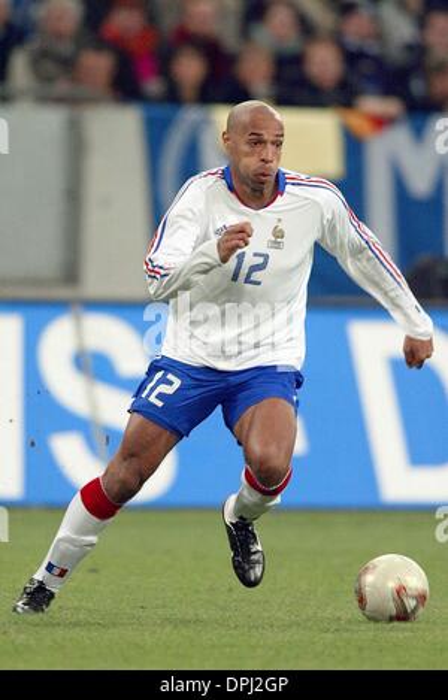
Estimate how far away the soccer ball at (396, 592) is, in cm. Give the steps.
Edges: (355, 588), (429, 588)
True size ≈ 32.1 cm
Size in the image = 429 − 355 = 74 px
Focal length ≈ 1850 px
Distance = focal length × true size ÷ size in the image = 1850 × 32.1 ÷ 74 = 802.5 cm
